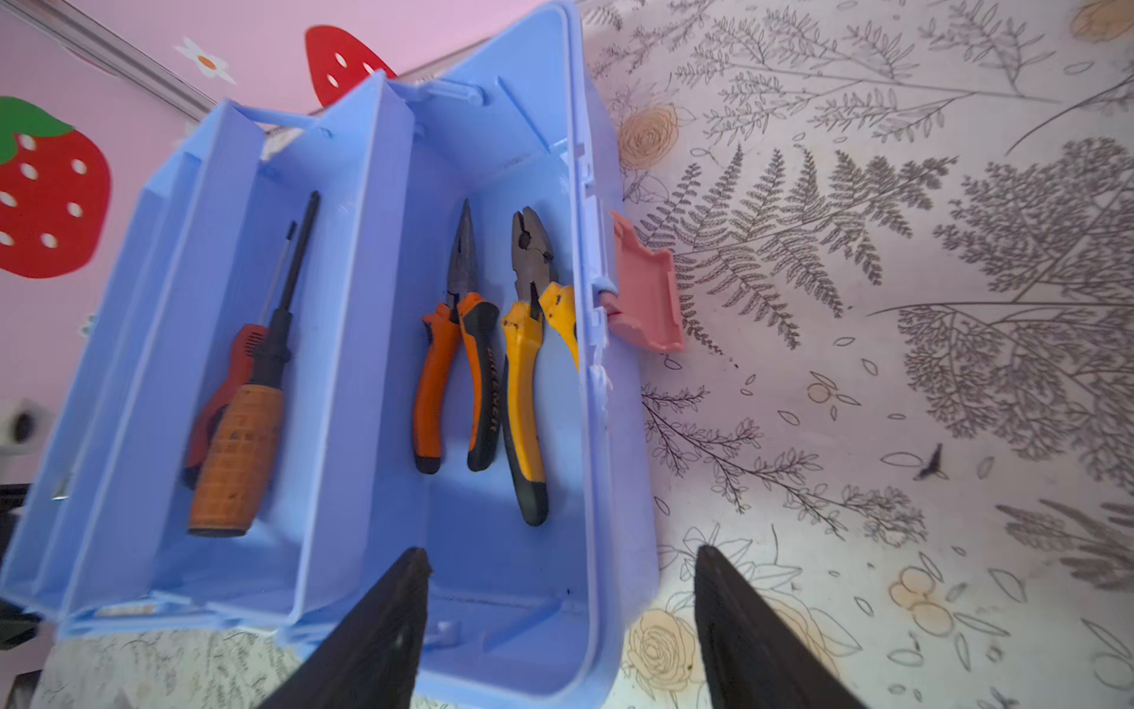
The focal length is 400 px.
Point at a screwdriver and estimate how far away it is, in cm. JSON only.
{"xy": [245, 441], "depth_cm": 19.2}
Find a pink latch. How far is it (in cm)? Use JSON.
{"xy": [644, 311], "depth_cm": 17.6}
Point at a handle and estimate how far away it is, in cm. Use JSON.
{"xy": [443, 328], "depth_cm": 24.4}
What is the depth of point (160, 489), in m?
0.172
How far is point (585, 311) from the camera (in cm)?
13.3
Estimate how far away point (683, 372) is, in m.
0.186
